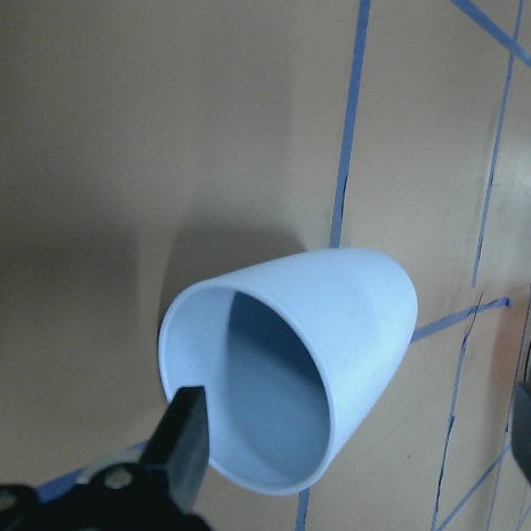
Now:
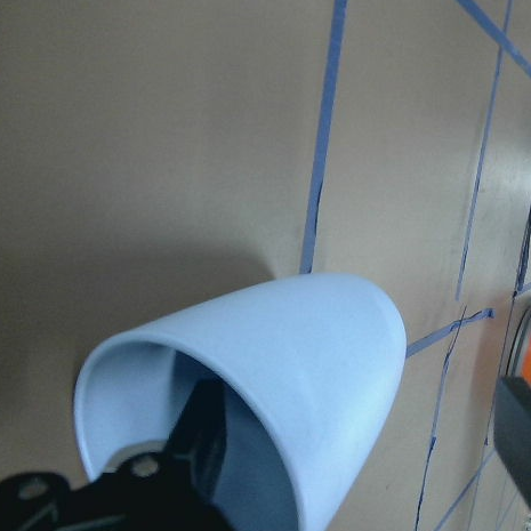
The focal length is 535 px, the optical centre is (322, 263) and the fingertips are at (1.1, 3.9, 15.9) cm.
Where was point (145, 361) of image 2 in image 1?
[210, 311]
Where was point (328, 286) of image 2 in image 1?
[352, 258]
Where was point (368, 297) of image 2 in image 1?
[384, 268]
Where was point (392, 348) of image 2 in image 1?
[403, 310]
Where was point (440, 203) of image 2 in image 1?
[454, 196]
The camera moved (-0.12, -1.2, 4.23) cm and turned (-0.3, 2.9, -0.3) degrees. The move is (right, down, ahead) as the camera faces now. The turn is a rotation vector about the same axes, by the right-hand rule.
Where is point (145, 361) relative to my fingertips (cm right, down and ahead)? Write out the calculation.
Match in image 1: (210, 311)
Lens distortion: small
Without the rotation = (210, 311) rotated by (0.3, -2.9, 0.3) degrees = (181, 308)
Shift in y = 308 - 361 = -53 px
Pixels from centre = 308 - 263 = 45 px
Depth = (focal length · move down - pixels from centre · move ahead) / shift = (535 · (-1.2) - 45 · 4.23) / (-53) = (-642 - 190.35) / (-53) = -832.35 / (-53) = 15.7 cm
Right of the camera = (x - centre x) · depth / focal length = (145 - 322) · 15.7 / 535 = -5.2 cm
Down from the camera = (y - centre y) · depth / focal length = (361 - 263) · 15.7 / 535 = 2.9 cm
Offset = (right, down, depth) - fingertips = (-5.2, 2.9, 15.7) - (1.1, 3.9, 15.9) = (-6.3, -1.0, -0.2) cm
Is that point where the fingertips would close? no
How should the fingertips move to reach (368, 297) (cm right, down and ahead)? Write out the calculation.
Match in image 1: (384, 268)
Lens distortion: small
Without the rotation = (384, 268) rotated by (0.3, -2.9, 0.3) degrees = (357, 265)
Shift in y = 265 - 297 = -32 px
Pixels from centre = 265 - 263 = 2 px
Depth = (focal length · move down - pixels from centre · move ahead) / shift = (535 · (-1.2) - 2 · 4.23) / (-32) = (-642 - 8.46) / (-32) = -650.46 / (-32) = 20.3 cm
Right of the camera = (x - centre x) · depth / focal length = (368 - 322) · 20.3 / 535 = 1.7 cm
Down from the camera = (y - centre y) · depth / focal length = (297 - 263) · 20.3 / 535 = 1.3 cm
Offset = (right, down, depth) - fingertips = (1.7, 1.3, 20.3) - (1.1, 3.9, 15.9) = (0.6, -2.6, 4.4) cm
Is that point where the fingertips would close? no
